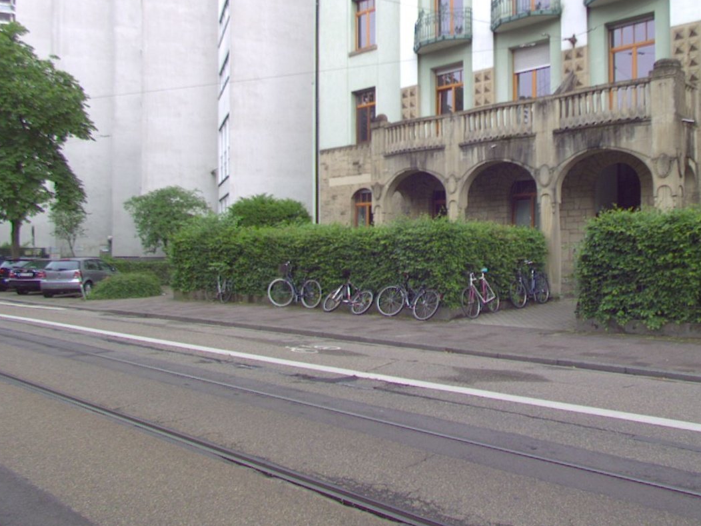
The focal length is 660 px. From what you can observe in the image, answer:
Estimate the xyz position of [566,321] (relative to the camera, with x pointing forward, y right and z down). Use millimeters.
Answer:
(13608, 4558, 1190)

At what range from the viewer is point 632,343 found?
10.4 m

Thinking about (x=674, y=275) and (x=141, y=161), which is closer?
(x=674, y=275)

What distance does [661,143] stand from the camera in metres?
14.2

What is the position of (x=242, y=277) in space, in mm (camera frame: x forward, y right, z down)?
(19425, -3023, 370)

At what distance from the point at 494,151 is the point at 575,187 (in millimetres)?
2417

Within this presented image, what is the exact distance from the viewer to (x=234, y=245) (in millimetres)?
19667

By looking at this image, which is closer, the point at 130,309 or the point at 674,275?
the point at 674,275

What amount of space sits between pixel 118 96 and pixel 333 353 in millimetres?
35801

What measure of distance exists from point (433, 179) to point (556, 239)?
4.40 meters

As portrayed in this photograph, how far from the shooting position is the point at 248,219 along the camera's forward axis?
21185 millimetres

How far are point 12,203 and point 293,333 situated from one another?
2392 cm

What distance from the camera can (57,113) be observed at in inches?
1248

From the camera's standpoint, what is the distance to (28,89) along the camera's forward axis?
3109 centimetres

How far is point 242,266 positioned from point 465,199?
21.5ft

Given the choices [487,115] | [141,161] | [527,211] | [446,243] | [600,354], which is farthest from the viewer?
[141,161]

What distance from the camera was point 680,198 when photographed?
46.6ft

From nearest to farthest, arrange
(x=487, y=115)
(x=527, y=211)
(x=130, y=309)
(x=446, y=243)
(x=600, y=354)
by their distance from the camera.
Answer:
(x=600, y=354) → (x=446, y=243) → (x=487, y=115) → (x=527, y=211) → (x=130, y=309)

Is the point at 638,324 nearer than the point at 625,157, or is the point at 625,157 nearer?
the point at 638,324

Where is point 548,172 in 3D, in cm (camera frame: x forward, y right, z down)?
(1631, 500, -222)

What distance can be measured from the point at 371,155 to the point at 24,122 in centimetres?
1821

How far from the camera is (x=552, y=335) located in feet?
39.0

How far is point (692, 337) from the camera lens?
10.0 m
